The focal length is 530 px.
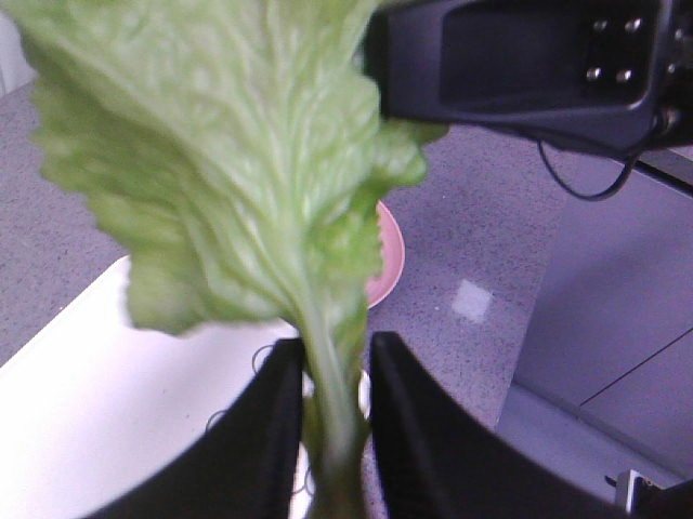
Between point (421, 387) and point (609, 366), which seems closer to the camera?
point (421, 387)

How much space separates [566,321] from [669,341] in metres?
0.19

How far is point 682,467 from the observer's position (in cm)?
133.0

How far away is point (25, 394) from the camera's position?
426 mm

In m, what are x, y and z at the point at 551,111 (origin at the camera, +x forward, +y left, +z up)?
(0.143, -0.058, 0.033)

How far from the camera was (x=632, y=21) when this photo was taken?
137mm

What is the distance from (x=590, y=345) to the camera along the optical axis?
1203 mm

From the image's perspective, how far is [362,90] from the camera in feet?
0.40

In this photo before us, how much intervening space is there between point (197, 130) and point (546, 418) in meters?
1.47

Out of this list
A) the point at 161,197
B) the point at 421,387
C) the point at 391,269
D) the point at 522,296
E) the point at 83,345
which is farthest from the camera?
the point at 522,296

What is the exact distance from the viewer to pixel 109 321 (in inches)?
18.80

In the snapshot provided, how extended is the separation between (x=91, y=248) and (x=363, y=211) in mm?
474

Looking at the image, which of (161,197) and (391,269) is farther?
(391,269)

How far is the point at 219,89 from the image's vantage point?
0.359ft

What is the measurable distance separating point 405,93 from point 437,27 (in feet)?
0.06

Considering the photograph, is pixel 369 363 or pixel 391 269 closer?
pixel 369 363

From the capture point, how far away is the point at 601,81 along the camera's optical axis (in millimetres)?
146

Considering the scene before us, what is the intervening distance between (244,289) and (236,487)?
0.140ft

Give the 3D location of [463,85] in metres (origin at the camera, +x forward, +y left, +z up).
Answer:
(0.136, -0.033, 0.038)

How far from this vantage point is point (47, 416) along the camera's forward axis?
0.42 metres

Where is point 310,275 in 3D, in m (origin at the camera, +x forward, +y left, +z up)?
(0.113, 0.005, -0.008)

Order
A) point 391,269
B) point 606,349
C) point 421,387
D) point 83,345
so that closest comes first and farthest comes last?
point 421,387 → point 83,345 → point 391,269 → point 606,349

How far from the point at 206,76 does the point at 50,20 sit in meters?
0.03
